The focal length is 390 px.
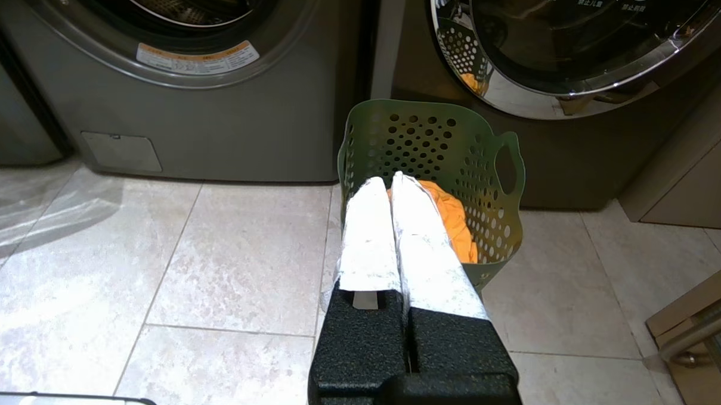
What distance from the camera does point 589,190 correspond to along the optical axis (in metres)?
0.974

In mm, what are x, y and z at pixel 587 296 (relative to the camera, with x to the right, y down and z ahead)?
(519, 214, 880)

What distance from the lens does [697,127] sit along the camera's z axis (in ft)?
2.749

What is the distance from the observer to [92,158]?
94.0 cm

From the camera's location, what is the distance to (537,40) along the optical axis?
0.695m

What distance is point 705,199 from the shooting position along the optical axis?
3.126 ft

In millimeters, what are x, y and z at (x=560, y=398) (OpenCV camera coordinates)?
(379, 371, 727)

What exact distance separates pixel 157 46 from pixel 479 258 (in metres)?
0.752

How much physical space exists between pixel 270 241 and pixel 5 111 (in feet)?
2.169

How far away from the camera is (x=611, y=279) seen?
3.003 feet

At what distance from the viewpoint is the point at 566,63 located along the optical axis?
0.732 metres

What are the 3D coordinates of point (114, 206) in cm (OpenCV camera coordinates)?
(-60.1, 0.9, 92.8)

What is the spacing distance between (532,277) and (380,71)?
582 millimetres

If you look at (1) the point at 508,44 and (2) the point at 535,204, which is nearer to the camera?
(1) the point at 508,44

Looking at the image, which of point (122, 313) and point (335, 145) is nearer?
point (122, 313)

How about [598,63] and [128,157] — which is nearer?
[598,63]

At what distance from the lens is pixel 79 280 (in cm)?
79.4

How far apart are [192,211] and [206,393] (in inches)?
17.29

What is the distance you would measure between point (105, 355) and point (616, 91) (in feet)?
3.529

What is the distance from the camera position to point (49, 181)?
960mm

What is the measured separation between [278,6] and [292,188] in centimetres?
45.1
